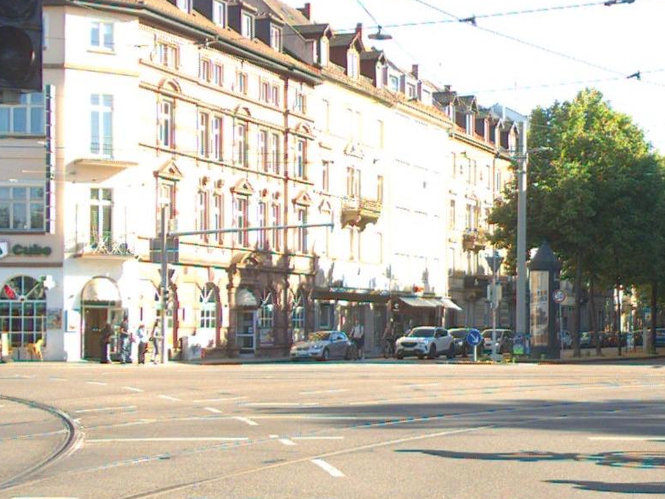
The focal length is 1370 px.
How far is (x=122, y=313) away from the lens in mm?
61729

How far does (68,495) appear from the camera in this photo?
1133 cm

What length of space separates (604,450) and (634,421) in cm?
428

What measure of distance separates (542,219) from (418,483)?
186ft

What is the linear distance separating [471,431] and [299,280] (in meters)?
58.3

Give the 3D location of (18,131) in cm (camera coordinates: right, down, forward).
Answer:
(-1295, -464, 6021)

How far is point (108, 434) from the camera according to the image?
1730 cm

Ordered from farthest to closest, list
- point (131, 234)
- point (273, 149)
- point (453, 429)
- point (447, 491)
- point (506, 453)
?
point (273, 149), point (131, 234), point (453, 429), point (506, 453), point (447, 491)

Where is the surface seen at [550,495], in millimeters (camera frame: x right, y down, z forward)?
(1786, 1934, 11184)

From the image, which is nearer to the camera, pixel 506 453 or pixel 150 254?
pixel 506 453

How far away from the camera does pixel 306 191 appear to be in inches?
2998

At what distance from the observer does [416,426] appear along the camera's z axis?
18079mm

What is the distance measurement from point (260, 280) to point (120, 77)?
14487 mm

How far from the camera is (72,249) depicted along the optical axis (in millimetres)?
59309

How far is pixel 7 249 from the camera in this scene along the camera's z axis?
196 feet

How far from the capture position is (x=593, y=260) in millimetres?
73137

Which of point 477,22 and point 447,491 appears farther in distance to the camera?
point 477,22

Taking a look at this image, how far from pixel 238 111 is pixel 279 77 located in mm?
5478

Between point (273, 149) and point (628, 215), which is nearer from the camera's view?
point (628, 215)

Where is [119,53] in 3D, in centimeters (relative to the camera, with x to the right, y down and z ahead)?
(-890, -788, 6066)

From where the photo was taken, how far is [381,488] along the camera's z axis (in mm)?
11649

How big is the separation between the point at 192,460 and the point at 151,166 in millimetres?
48926

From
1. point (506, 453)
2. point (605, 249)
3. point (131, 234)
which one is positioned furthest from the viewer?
point (605, 249)
